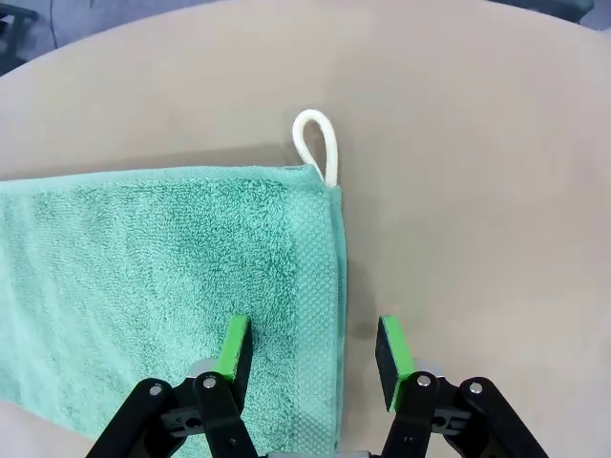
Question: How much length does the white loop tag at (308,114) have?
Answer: Around 1.4 inches

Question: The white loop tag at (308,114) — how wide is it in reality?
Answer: Around 0.7 inches

